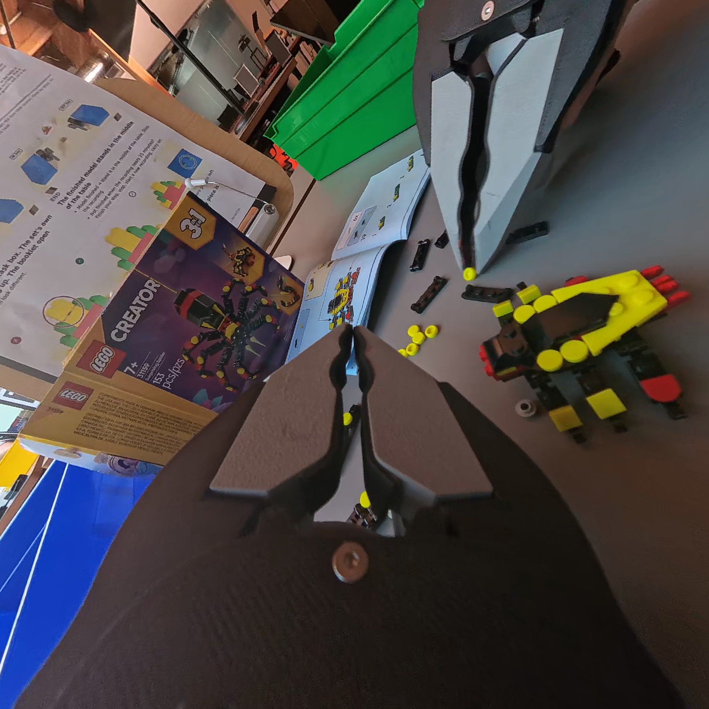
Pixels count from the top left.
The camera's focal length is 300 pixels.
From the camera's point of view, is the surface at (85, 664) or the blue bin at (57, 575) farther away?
the blue bin at (57, 575)
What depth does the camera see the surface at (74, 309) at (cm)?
27.6 cm
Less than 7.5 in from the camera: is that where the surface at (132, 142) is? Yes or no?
no
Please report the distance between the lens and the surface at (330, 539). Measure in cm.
5.3 cm
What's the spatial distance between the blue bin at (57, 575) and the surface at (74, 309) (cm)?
22.3 cm
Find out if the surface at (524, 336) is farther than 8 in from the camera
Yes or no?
no
